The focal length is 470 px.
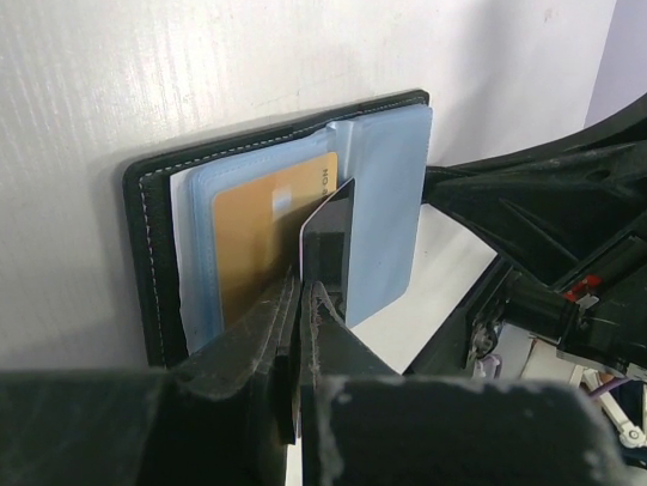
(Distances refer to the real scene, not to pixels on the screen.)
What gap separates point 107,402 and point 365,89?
0.556 ft

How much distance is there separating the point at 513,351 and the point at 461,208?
21.67 inches

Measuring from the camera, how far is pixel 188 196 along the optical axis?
4.73 inches

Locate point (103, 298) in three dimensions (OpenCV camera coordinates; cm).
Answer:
(-5.6, 1.4, 11.7)

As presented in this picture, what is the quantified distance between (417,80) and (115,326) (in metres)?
0.167

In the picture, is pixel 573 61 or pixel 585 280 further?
pixel 573 61

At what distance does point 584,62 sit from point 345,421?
1.893 feet

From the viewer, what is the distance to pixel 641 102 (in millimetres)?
217

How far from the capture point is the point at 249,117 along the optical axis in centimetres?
13.8

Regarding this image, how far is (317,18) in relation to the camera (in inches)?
5.79

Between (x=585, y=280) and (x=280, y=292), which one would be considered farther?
(x=585, y=280)

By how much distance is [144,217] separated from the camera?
11.4cm

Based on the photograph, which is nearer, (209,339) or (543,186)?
(209,339)

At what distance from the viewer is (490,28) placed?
0.863 feet

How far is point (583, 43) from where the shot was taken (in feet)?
1.510

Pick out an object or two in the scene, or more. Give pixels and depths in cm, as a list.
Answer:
- tan-gold credit card (258,236): 13.9 cm
- dark credit card (329,241): 16.4 cm

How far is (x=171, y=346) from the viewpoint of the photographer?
0.437ft

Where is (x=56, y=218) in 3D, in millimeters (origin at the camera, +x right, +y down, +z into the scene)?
(-59, -5, 101)
